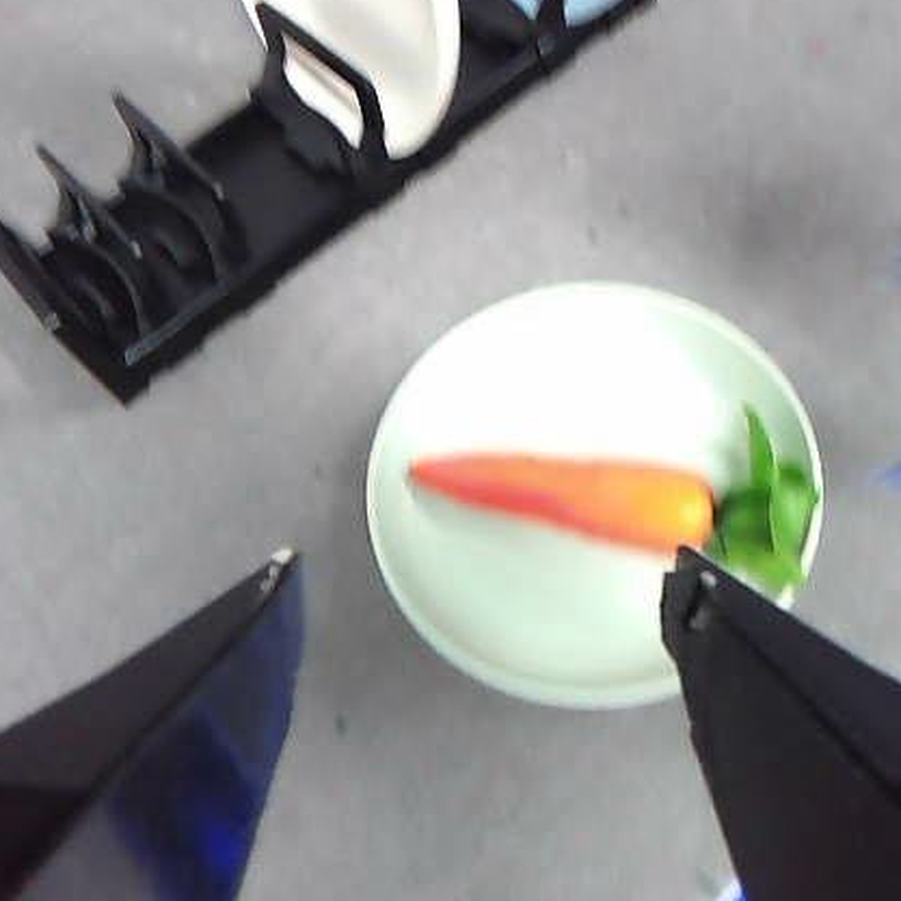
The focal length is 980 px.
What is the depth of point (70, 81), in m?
0.655
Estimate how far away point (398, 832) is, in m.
0.403
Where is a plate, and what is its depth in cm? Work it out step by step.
Pixel: (584, 370)
Opposite edges: (450, 662), (700, 306)
Size in the image = sqrt((700 - 450)^2 + (662 - 306)^2) = 435 px
Real size ≈ 20.3 cm
Distance = focal length * real size / size in the image = 980 * 20.3 / 435 = 45.7 cm
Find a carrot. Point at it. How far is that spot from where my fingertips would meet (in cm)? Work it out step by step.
Where the fingertips would meet: at (486, 582), depth ≈ 13.3 cm
Carrot: at (627, 502), depth ≈ 42.2 cm
Ahead = object depth - fingertip depth = 42.2 - 13.3 = 28.9 cm
Right of the fingertips ≈ 6.1 cm
Down from the fingertips ≈ 2.4 cm
Total distance = sqrt(ahead^2 + right^2 + down^2) = sqrt(28.9^2 + 6.1^2 + 2.4^2) = 29.6 cm
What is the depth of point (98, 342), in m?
0.489
